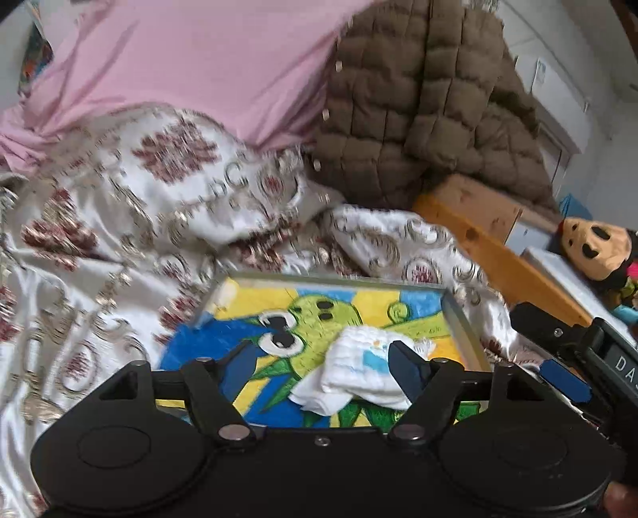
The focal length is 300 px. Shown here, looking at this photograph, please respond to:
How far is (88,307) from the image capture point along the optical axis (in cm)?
33.3

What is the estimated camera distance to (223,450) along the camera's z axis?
2.09 inches

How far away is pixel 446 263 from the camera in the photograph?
46.2 centimetres

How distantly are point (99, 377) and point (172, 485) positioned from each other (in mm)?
320

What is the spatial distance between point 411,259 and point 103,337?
0.483 meters

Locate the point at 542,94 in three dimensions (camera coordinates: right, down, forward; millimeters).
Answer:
(1071, -875, 949)

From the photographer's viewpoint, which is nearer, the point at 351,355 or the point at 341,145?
the point at 351,355

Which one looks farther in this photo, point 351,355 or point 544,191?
point 544,191

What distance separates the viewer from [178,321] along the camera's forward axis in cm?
37.0

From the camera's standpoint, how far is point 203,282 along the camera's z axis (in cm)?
43.8

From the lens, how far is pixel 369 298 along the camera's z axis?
0.449 m

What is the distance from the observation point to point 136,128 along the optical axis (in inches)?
18.99

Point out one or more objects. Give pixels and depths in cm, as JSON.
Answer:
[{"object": "white cloths", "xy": [355, 374], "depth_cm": 26.9}, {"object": "tray", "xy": [458, 314], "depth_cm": 40.0}]

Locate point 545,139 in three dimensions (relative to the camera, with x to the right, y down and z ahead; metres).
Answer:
(1.357, -0.824, 1.300)

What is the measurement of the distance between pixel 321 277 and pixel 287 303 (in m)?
0.068

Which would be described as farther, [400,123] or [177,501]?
[400,123]

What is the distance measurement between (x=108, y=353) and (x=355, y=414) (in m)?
0.293

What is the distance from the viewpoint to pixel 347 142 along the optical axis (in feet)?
2.199
